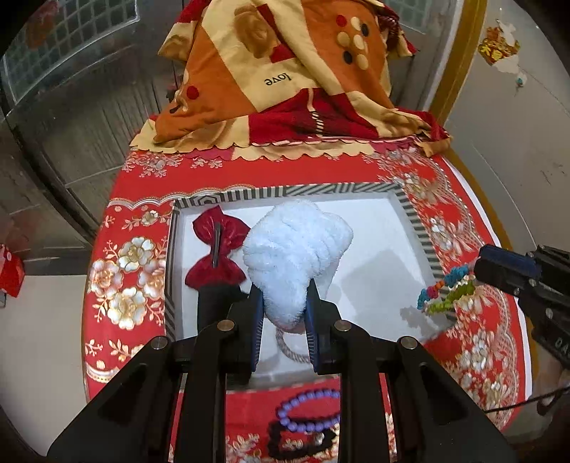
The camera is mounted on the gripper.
Q: Of the spot at (x=356, y=228) and the fluffy white scrunchie at (x=296, y=264), which sits deeper in the scene?
A: spot at (x=356, y=228)
Q: Of the spot at (x=413, y=260) and the spot at (x=456, y=194), which sits deeper in the scene?
A: spot at (x=456, y=194)
Q: Of the spot at (x=410, y=183) and the striped-rim tray at (x=417, y=221), which sits deeper in the scene?
A: spot at (x=410, y=183)
Q: please estimate depth for the spot at (x=107, y=268)
(Unit: meters) A rough figure will do. Digits only.
A: 0.23
